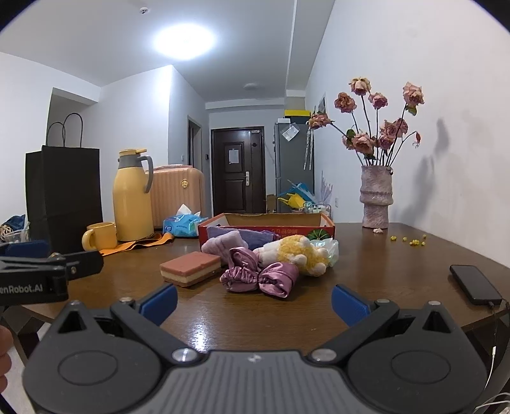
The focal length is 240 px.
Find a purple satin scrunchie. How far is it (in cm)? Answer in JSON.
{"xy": [258, 278], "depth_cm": 35.9}
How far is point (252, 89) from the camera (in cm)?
381.2
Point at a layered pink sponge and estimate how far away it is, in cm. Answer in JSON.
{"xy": [191, 268], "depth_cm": 38.3}
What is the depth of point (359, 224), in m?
0.895
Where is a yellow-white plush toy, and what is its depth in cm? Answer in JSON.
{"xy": [303, 253], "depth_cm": 37.3}
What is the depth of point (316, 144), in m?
2.887
